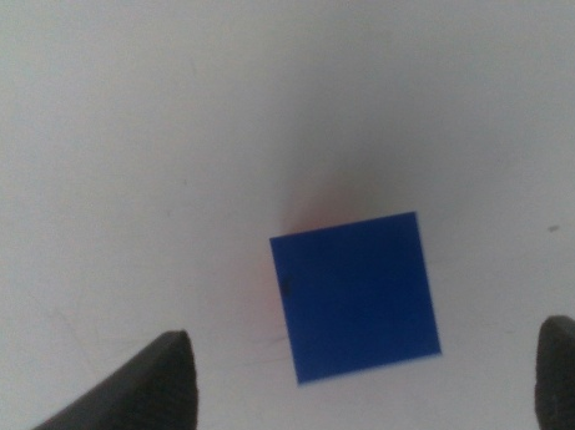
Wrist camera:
Distance from the end of the fingers to the blue cube at (349, 266), please. [meters] Return JSON. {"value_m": 0.093}
